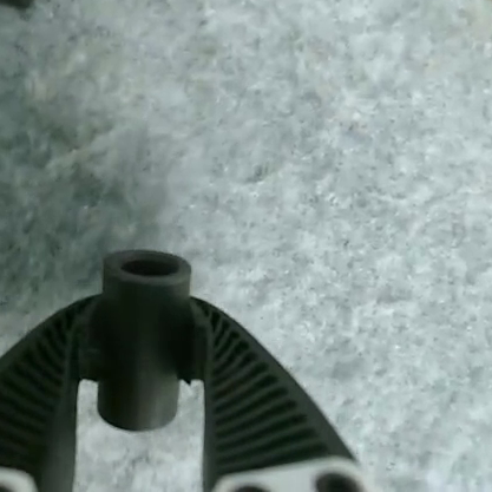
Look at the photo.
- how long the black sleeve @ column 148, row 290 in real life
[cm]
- 3.8 cm
